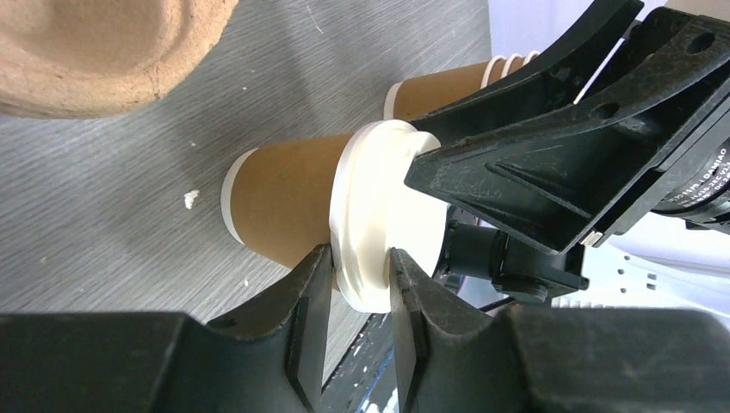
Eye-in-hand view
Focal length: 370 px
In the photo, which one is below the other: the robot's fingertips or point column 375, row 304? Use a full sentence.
Point column 375, row 304 appears below the robot's fingertips in the photo.
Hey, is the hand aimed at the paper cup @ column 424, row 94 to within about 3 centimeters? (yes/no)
No
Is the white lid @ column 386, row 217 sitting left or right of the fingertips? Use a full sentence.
For alignment with the white lid @ column 386, row 217, the direction of travel is right.
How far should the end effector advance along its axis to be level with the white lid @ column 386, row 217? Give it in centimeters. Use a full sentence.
The approach-axis offset between the TCP and the white lid @ column 386, row 217 is 1.0 centimeters.
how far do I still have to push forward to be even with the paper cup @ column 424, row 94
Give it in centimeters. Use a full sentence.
The forward distance from the fingertips along the gripper's axis to the paper cup @ column 424, row 94 is 18.1 centimeters.
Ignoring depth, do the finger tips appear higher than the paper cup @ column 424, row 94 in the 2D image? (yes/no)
No.
